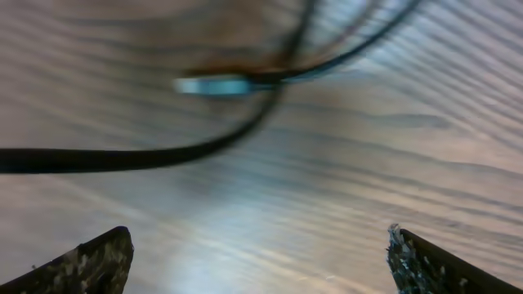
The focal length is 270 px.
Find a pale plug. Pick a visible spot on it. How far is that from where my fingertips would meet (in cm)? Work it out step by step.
Where the fingertips would meet: at (259, 241), depth ≈ 9.5 cm
Pale plug: at (217, 84), depth ≈ 11.6 cm
Ahead = object depth − fingertip depth = 11.6 − 9.5 = 2.1 cm
Right of the fingertips ≈ -1.8 cm
Down from the fingertips ≈ -6.1 cm
Distance = √(ahead² + right² + down²) = √(2.1² + (-1.8)² + (-6.1)²) = 6.7 cm
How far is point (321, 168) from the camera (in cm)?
13.9
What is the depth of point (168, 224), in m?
0.17
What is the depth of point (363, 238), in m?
0.16
